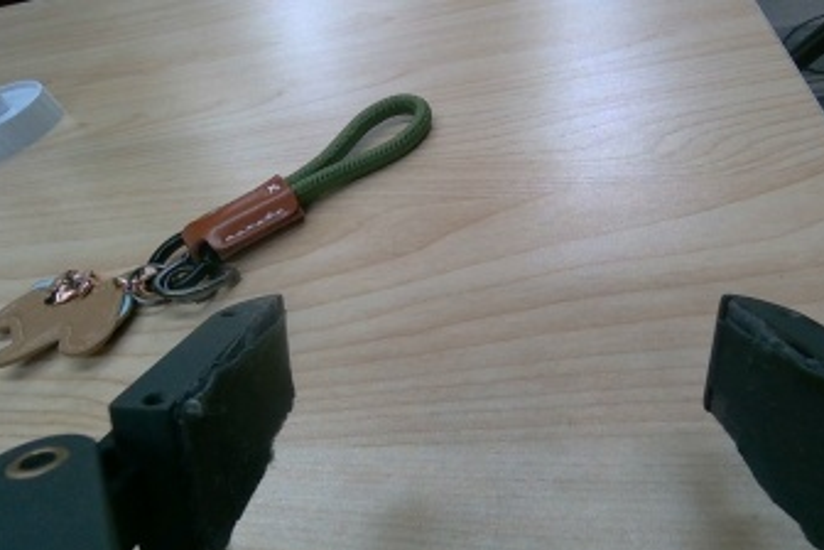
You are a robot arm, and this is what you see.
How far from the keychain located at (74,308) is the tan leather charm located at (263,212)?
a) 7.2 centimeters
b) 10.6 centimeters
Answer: a) 7.2 centimeters
